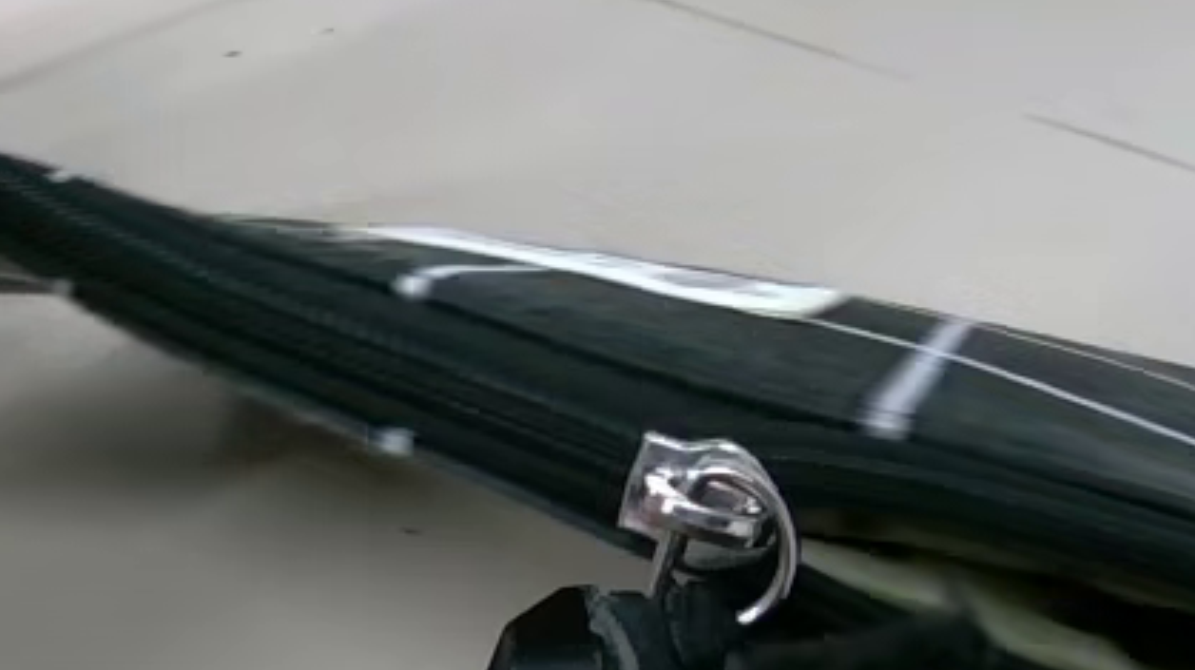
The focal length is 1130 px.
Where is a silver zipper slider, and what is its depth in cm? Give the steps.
Position in the image: (700, 506)
Opposite edges: (625, 494), (797, 556)
Size in pixels = sqrt((797 - 625)**2 + (556 - 494)**2) = 183 px
Physical size ~ 1.4 cm
Distance = focal length * physical size / size in pixels = 1130 * 1.4 / 183 = 8.6 cm
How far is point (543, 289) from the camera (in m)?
0.111
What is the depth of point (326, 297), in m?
0.108
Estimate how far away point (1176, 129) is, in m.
0.270
